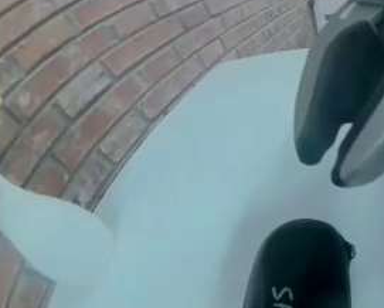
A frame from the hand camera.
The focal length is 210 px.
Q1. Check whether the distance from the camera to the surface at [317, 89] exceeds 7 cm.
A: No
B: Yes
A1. B

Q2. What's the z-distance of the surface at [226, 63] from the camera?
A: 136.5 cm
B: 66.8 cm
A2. B

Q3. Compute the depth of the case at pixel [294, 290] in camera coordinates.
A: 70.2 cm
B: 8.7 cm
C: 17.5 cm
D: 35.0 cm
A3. B

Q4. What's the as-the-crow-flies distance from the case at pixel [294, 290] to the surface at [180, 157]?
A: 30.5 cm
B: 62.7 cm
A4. A

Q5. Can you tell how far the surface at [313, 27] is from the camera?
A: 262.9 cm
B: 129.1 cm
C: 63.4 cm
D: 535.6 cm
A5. B

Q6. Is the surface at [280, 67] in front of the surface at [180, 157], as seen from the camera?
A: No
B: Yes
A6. A

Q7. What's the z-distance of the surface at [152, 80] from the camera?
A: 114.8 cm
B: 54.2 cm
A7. B

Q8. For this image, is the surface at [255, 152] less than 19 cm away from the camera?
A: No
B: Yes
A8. A

